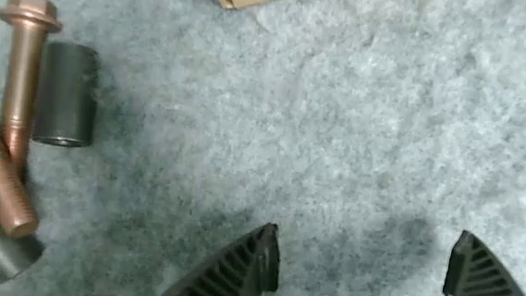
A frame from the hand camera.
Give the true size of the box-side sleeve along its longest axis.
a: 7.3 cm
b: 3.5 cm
b
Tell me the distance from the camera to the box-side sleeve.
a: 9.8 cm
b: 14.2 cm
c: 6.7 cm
b
